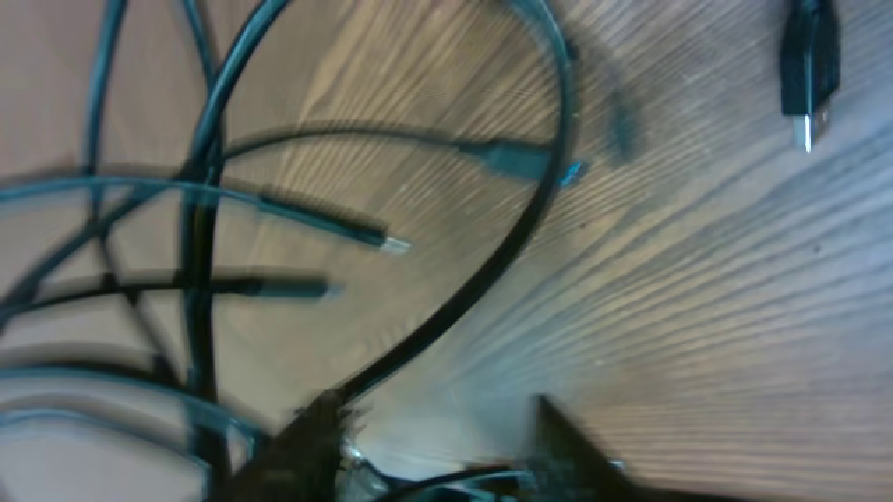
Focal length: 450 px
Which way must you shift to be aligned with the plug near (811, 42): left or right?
Right
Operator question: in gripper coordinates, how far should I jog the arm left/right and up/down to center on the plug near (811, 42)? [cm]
10.3 cm to the right; 7.1 cm up
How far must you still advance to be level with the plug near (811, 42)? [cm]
6.7 cm
